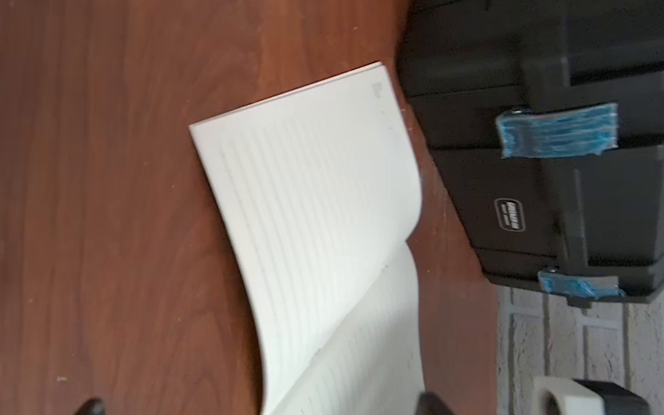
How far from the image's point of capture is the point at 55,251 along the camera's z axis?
0.405 ft

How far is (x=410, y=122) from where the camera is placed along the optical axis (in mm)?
381

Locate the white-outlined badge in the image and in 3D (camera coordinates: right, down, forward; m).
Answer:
[510,213], at (0.169, 0.003, 0.458)

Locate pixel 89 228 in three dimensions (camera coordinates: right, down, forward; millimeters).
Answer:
(-80, 7, 133)

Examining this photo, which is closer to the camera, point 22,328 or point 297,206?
point 22,328

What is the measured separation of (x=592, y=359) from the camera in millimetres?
699

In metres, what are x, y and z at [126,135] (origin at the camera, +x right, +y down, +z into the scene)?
(-0.074, -0.024, 0.143)

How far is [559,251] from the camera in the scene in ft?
1.57

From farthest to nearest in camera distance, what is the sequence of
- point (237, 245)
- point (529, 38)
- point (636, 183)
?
1. point (636, 183)
2. point (529, 38)
3. point (237, 245)

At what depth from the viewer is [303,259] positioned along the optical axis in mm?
232

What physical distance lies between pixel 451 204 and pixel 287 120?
0.31 metres

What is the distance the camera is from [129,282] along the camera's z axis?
0.484ft

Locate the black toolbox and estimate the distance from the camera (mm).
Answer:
(592,68), 294 mm

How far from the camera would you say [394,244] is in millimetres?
341

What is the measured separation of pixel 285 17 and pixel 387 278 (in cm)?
19.1

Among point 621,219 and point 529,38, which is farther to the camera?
point 621,219

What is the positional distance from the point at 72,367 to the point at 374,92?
0.792ft

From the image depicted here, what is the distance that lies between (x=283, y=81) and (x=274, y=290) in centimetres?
10.1

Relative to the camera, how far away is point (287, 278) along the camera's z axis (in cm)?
22.0
